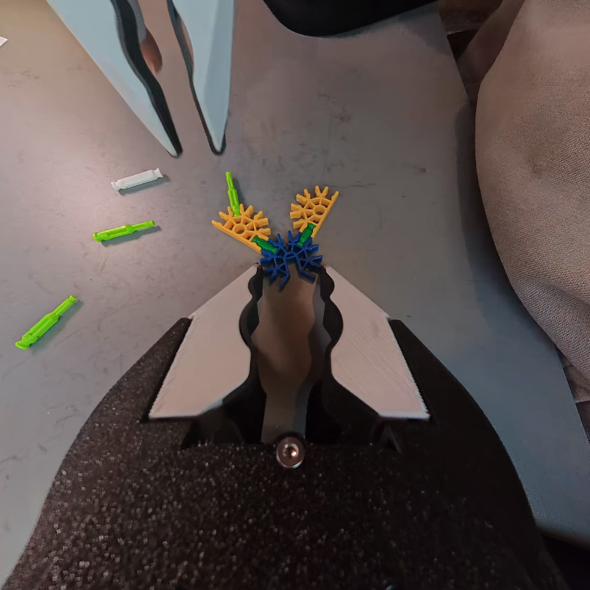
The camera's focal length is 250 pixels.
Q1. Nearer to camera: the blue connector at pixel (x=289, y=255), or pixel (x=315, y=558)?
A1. pixel (x=315, y=558)

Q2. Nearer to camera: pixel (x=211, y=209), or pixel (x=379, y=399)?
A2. pixel (x=379, y=399)

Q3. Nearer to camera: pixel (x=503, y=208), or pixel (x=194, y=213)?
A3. pixel (x=503, y=208)

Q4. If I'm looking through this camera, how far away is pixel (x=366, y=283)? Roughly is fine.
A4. ~15 cm

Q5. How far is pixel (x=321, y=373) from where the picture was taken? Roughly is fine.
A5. ~14 cm

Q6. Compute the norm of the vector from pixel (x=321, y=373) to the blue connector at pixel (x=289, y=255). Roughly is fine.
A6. ~7 cm

